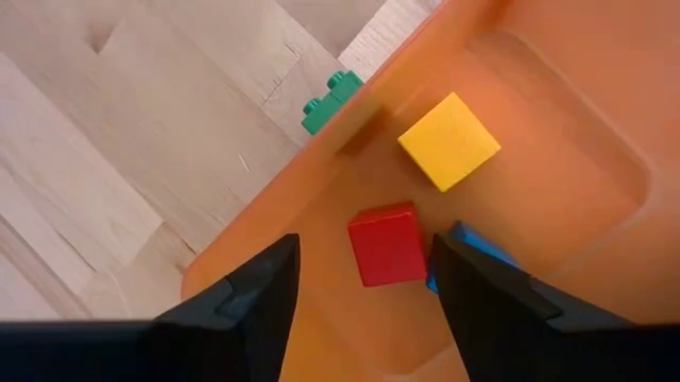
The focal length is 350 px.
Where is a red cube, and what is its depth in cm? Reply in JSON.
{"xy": [387, 243], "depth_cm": 15.0}
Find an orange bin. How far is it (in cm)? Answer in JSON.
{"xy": [553, 126], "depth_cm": 16.0}
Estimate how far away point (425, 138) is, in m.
0.142
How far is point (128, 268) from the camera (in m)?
0.226
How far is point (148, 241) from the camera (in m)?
0.219
